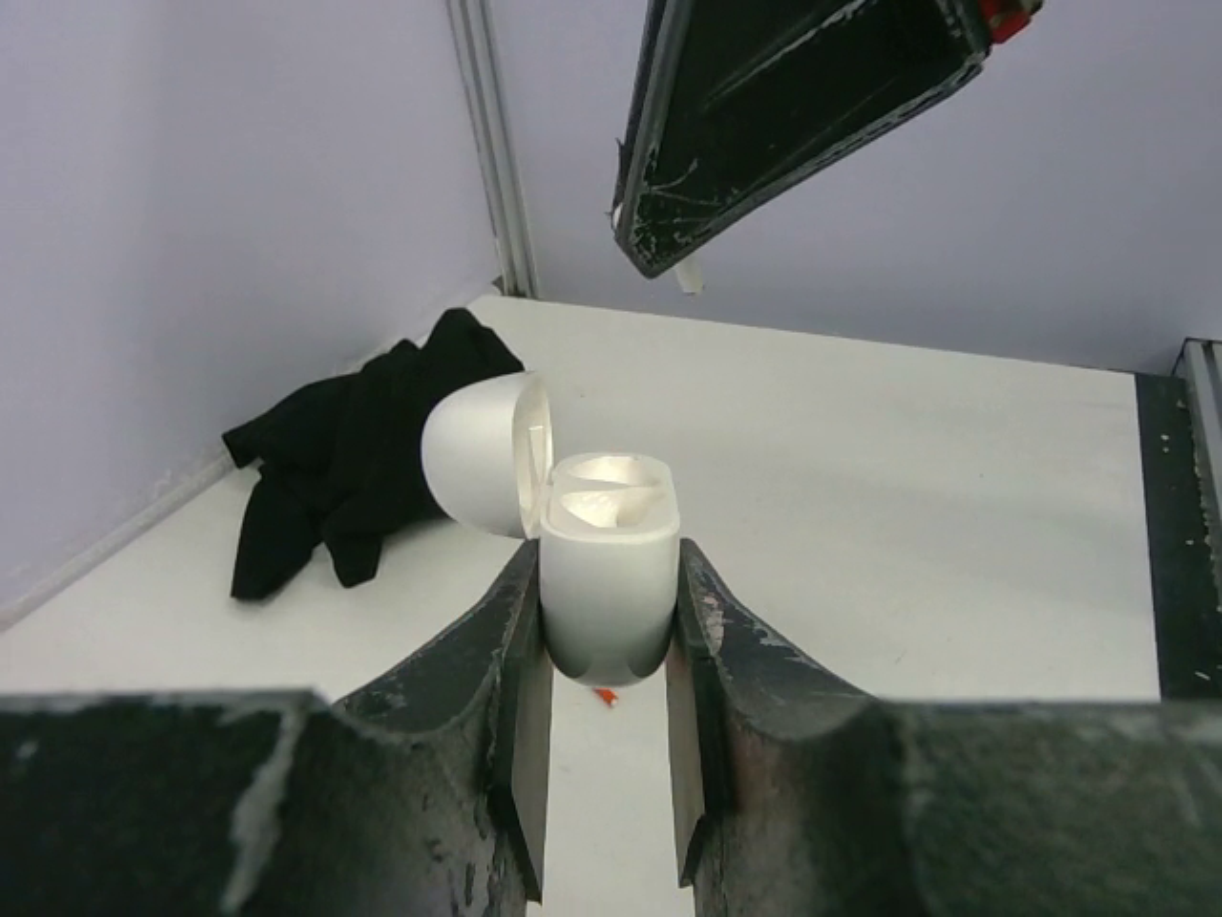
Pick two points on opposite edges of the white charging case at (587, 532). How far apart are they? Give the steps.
Actual span: about 4.8 cm
Endpoints: (479, 383), (667, 643)
Span in pixels = sqrt((667 - 479)^2 + (643 - 383)^2) = 321 px
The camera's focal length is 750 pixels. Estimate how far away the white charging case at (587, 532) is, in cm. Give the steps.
Depth = focal length * actual span / span in pixels = 750 * 4.8 / 321 = 11.2 cm
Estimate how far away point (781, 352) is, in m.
0.739
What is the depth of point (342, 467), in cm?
53.6
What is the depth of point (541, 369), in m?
0.759
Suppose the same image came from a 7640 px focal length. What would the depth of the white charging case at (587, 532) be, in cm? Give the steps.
Depth = focal length * actual span / span in pixels = 7640 * 4.8 / 321 = 114.2 cm
